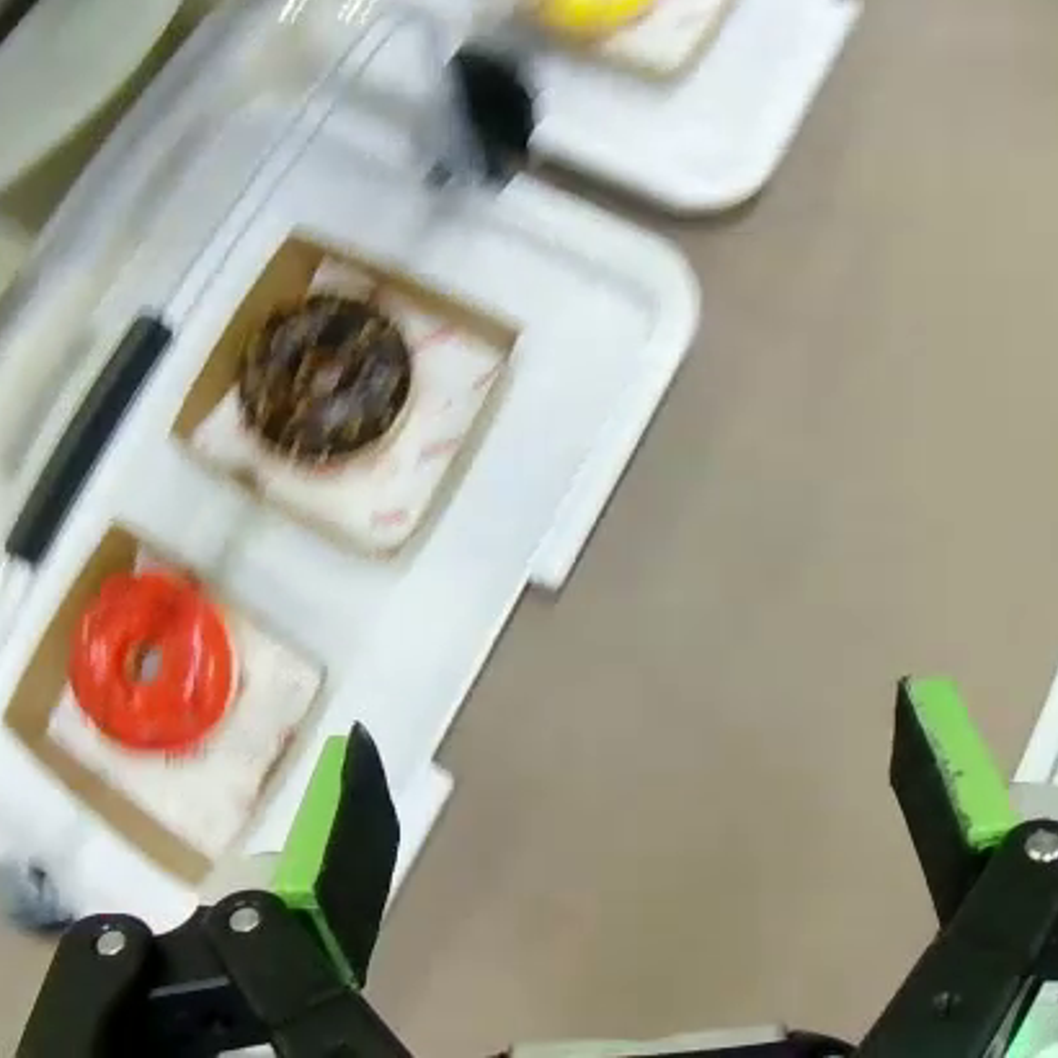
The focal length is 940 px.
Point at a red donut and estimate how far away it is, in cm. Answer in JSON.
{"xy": [150, 659], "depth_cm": 41.2}
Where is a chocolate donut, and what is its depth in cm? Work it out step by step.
Position in the image: (323, 378)
Edge pixels: (271, 450), (378, 307)
Size in pixels = √((378 − 271)² + (450 − 307)²) = 179 px
Real size ≈ 9.1 cm
Depth = focal length × real size ÷ size in pixels = 940 × 9.1 ÷ 179 = 47.8 cm
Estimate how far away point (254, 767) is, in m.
0.411
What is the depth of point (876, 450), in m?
0.499
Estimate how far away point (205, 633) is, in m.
0.418
